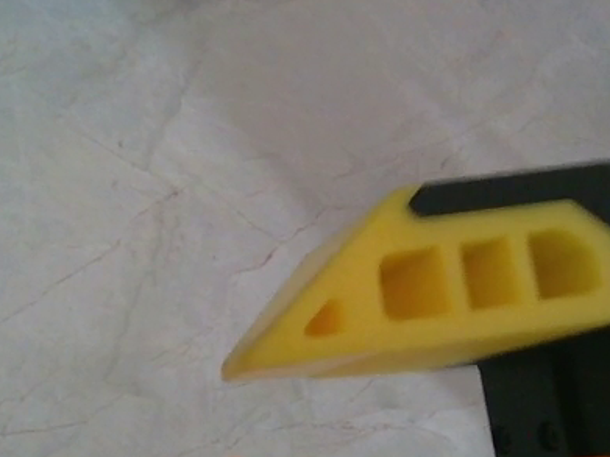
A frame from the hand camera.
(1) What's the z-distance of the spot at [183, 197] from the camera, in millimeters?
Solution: 278 mm
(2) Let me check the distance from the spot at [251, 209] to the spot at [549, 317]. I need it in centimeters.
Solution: 21.5 cm
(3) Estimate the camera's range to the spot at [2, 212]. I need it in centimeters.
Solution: 23.5 cm
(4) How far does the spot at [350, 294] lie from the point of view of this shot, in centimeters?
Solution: 9.0 cm
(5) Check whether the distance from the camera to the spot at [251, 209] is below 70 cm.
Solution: yes
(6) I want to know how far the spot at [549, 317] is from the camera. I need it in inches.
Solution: 3.6 in
